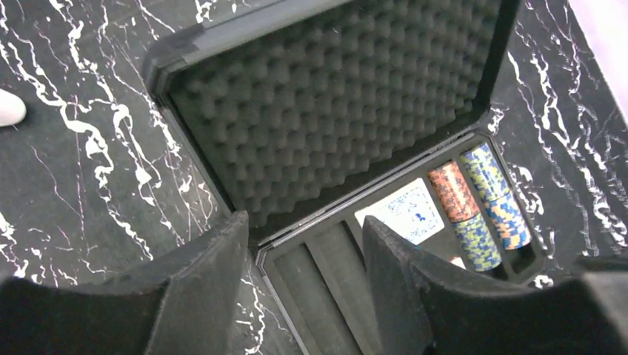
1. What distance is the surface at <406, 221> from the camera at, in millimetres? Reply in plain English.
The depth of the surface at <406, 221> is 357 mm.
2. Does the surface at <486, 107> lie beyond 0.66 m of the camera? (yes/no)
No.
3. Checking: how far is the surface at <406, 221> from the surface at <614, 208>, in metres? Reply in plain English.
distance from the surface at <406, 221> to the surface at <614, 208> is roughly 0.379 m
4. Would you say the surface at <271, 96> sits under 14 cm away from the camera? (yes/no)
No.
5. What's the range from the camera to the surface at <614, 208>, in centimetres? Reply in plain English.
In this image, the depth of the surface at <614, 208> is roughly 48.2 cm.
